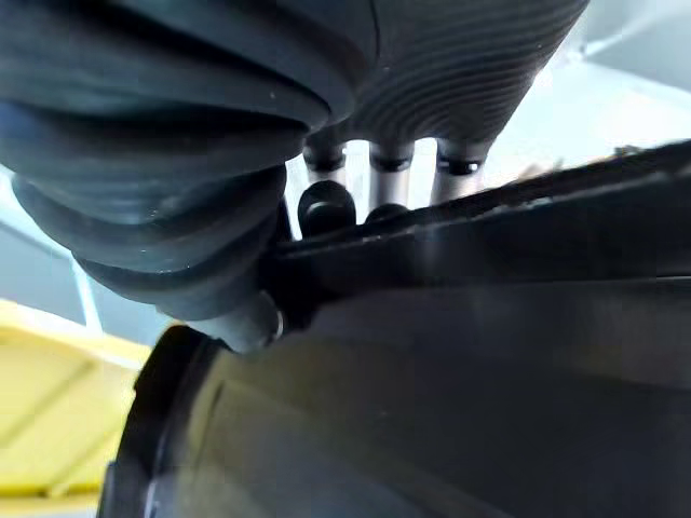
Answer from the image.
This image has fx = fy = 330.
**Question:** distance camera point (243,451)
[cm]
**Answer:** 10 centimeters

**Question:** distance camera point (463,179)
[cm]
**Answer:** 11 centimeters

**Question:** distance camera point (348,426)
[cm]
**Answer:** 9 centimeters

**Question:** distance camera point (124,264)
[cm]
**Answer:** 6 centimeters

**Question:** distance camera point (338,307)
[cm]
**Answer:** 9 centimeters

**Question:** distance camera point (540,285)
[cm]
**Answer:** 7 centimeters

